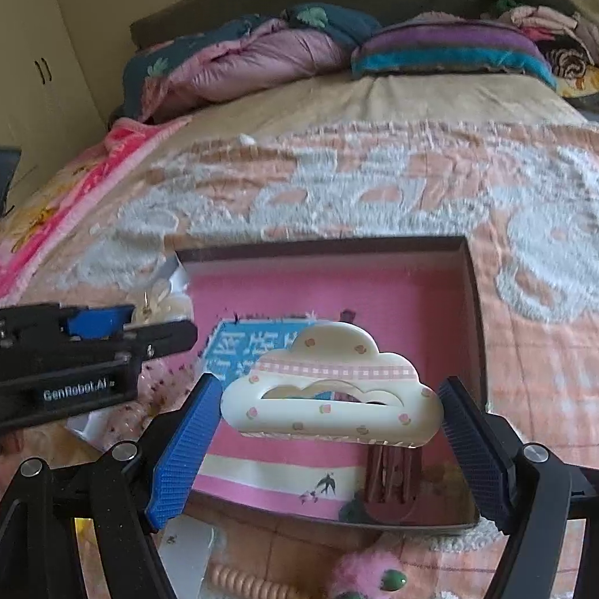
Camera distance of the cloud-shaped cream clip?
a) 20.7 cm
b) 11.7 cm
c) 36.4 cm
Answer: b
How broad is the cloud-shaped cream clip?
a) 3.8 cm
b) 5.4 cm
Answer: a
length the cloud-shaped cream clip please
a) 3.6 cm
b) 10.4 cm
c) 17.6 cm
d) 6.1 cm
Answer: d
